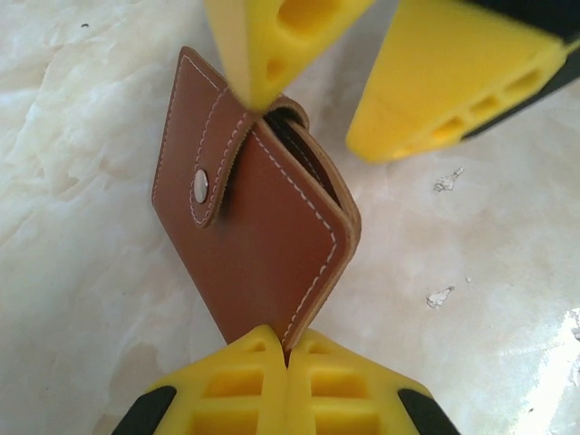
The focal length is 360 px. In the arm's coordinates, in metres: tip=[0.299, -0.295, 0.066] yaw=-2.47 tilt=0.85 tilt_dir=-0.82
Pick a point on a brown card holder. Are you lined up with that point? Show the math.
Brown card holder: at (263, 236)
Where the gripper would land if lowered straight down: (298, 356)
Offset right in the image ≈ -0.006 m
Offset up in the image ≈ 0.028 m
Image right, in the arm's axes = (cos(yaw), sin(yaw)) = (cos(-2.47), sin(-2.47)) = (-0.783, -0.622)
Image up, in the arm's axes = (-sin(yaw), cos(yaw)) = (0.622, -0.783)
Move = offset right * image right + offset up * image up = -0.006 * (-0.783, -0.622) + 0.028 * (0.622, -0.783) = (0.022, -0.018) m
Goal = tip + move = (0.299, -0.295) + (0.022, -0.018) = (0.321, -0.313) m
Distance to move = sqrt(0.022^2 + (-0.018)^2) = 0.028 m
Lined up (within 0.02 m)? 0.028 >= 0.02, so no
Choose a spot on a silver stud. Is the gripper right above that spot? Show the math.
Silver stud: at (200, 188)
Where the gripper would land if lowered straight down: (298, 356)
Offset right in the image ≈ -0.026 m
Offset up in the image ≈ 0.045 m
Image right, in the arm's axes = (cos(yaw), sin(yaw)) = (cos(-2.47), sin(-2.47)) = (-0.783, -0.622)
Image up, in the arm's axes = (-sin(yaw), cos(yaw)) = (0.622, -0.783)
Move = offset right * image right + offset up * image up = -0.026 * (-0.783, -0.622) + 0.045 * (0.622, -0.783) = (0.048, -0.019) m
Goal = tip + move = (0.299, -0.295) + (0.048, -0.019) = (0.347, -0.314) m
Distance to move = sqrt(0.048^2 + (-0.019)^2) = 0.052 m
Lined up (within 0.02 m)? 0.052 >= 0.02, so no
